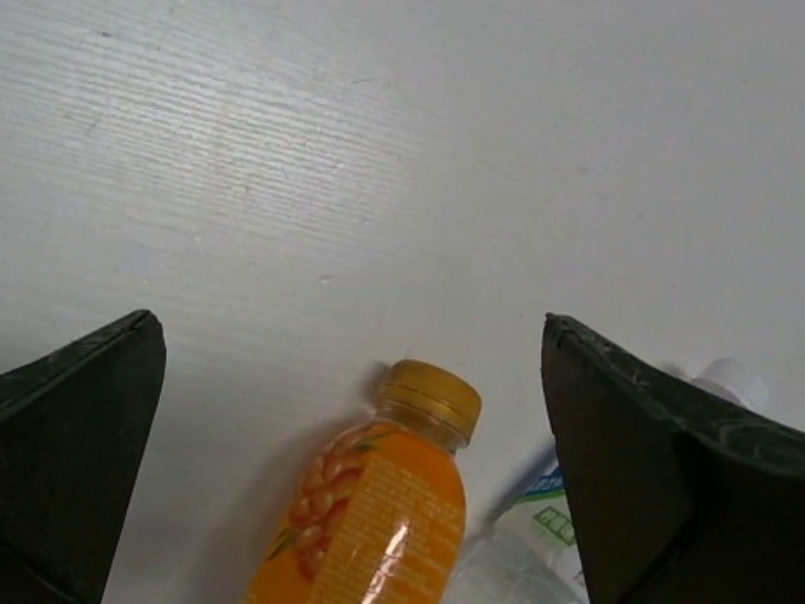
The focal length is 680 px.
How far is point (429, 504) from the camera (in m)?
0.233
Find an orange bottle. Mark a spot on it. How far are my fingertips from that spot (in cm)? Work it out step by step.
Where the fingertips would meet: pixel (349, 329), depth ≈ 14.9 cm
Orange bottle: pixel (363, 540), depth ≈ 22.2 cm
Ahead = object depth − fingertip depth = 22.2 − 14.9 = 7.3 cm
Right of the fingertips ≈ 0.2 cm
Down from the fingertips ≈ 7.7 cm
Straight-line distance = √(ahead² + right² + down²) = √(7.3² + 0.2² + 7.7²) = 10.6 cm
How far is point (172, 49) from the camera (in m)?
0.254
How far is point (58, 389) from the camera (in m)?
0.100
